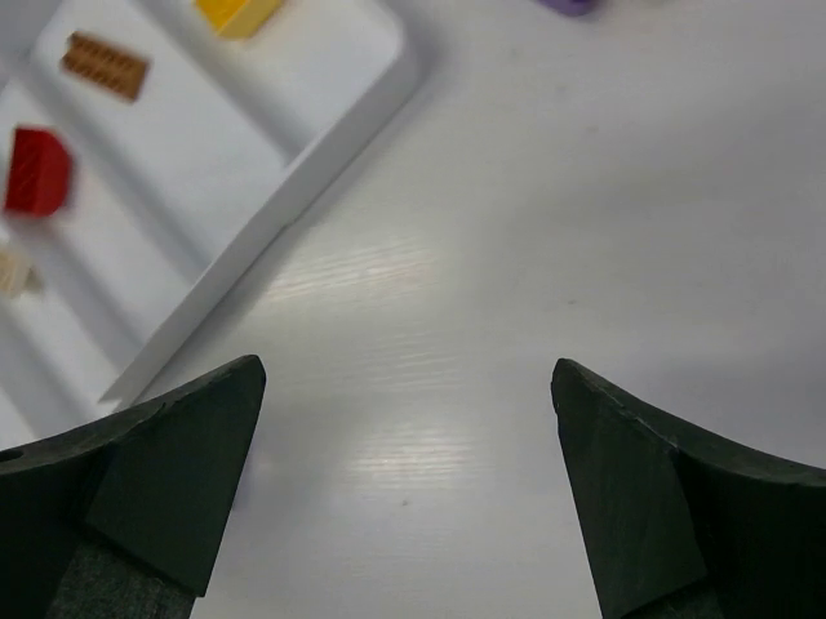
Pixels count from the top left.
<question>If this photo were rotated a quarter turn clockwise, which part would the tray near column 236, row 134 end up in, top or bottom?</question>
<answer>Top.</answer>
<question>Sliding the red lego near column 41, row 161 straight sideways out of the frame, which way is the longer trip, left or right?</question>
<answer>Right.</answer>
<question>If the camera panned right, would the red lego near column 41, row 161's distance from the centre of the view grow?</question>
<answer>Yes.</answer>
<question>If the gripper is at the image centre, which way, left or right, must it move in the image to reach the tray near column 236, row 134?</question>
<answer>Left.</answer>
